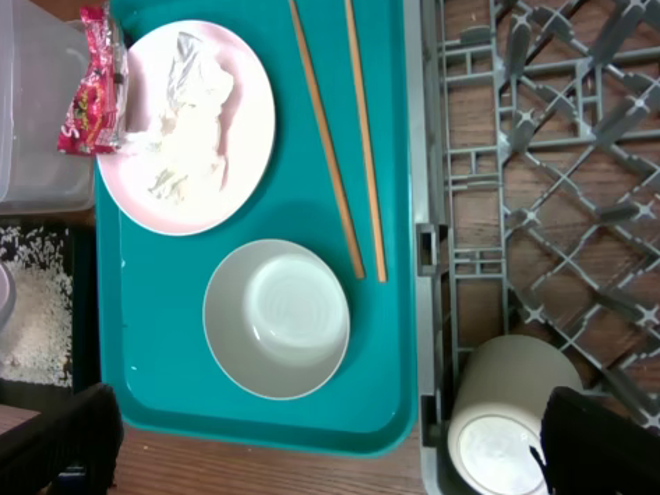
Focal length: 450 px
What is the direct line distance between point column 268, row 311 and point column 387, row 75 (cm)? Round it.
21 centimetres

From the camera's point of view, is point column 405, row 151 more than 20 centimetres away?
Yes

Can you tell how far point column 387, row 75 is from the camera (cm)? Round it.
35 centimetres

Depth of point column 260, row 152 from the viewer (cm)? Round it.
38 centimetres

